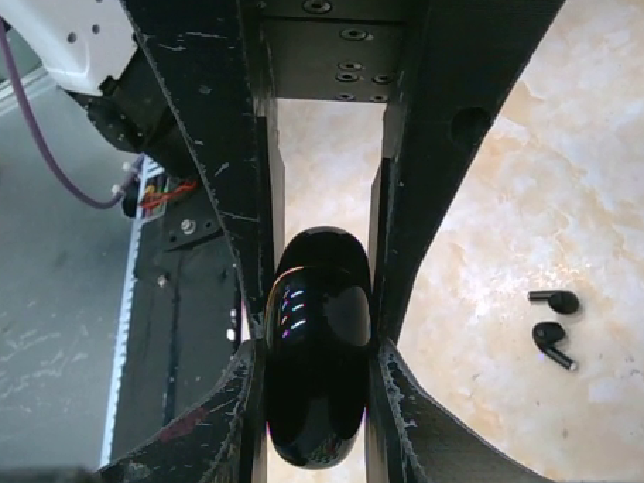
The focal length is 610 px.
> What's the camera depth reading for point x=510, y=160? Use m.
0.425 metres
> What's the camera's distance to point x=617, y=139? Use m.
0.391 metres
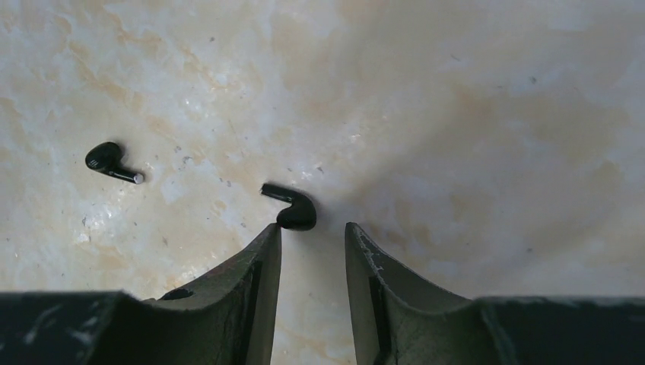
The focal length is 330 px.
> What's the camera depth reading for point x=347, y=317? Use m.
0.160 metres
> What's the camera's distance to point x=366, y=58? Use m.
0.139 metres
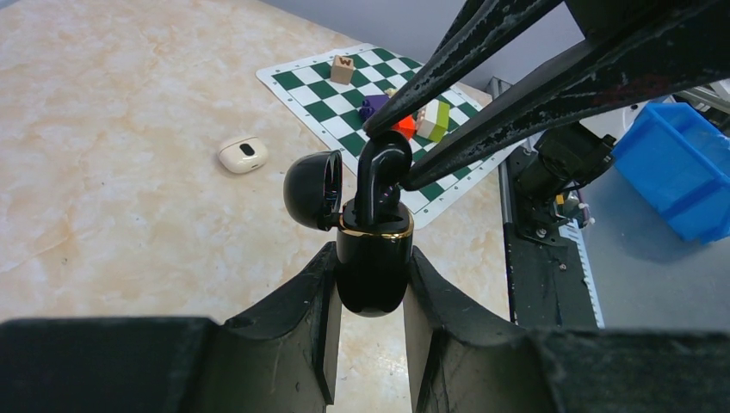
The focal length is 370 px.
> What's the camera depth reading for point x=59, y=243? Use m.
0.322 metres
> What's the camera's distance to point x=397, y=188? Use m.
0.107 metres
